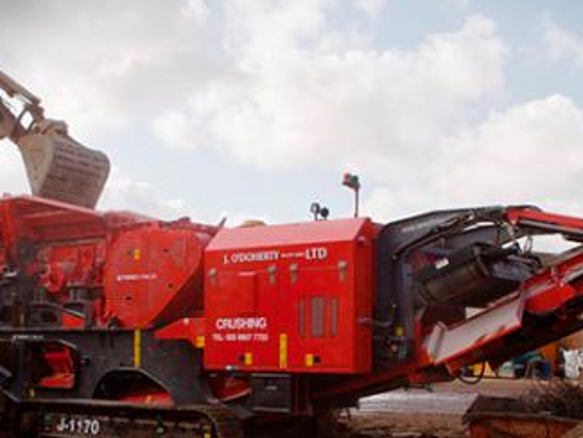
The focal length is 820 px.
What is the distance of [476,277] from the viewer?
817 centimetres

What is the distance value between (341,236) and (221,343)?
6.40ft

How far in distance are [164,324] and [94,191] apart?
162 inches

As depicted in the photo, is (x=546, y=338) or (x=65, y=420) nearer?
(x=546, y=338)

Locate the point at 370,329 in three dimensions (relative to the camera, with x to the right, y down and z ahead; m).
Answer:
(0.85, 1.19, 8.72)

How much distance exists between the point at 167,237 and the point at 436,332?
3.69m

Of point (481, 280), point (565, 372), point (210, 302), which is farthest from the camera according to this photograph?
point (565, 372)

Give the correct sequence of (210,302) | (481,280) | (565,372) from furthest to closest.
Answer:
(565,372), (210,302), (481,280)

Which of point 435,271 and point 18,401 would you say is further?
point 18,401

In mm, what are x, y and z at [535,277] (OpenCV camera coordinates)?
(2447, 587, 8120)

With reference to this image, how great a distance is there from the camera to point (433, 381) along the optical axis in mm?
8857

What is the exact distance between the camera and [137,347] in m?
10.3

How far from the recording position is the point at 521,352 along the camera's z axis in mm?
8568

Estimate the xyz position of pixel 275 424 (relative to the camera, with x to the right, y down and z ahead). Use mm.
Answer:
(-204, 2613, 10260)

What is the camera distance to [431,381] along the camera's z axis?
8681 mm

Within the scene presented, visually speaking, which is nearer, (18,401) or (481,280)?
(481,280)

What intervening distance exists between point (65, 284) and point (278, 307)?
3.64m

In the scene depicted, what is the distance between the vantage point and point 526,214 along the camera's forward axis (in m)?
8.06

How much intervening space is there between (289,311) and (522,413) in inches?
107

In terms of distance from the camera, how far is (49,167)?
12882mm

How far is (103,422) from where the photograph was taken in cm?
1023

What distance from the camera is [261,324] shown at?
9209mm

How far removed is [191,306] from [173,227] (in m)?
1.03
